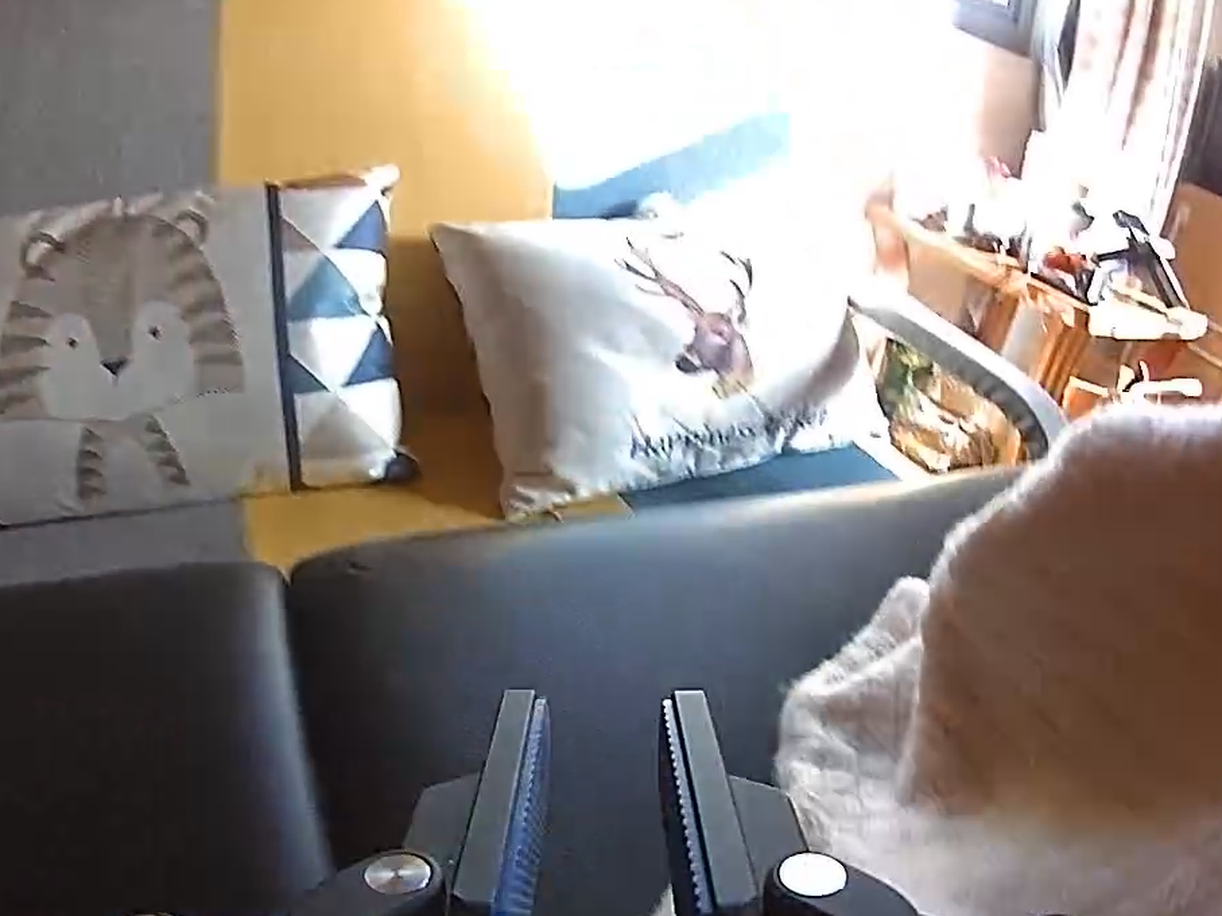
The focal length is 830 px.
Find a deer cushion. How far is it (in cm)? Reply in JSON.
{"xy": [643, 352], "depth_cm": 84.0}
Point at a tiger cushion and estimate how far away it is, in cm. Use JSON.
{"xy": [194, 346], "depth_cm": 69.9}
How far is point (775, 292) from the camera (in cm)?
92.4
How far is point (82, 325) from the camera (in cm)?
65.5
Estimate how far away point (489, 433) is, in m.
0.916
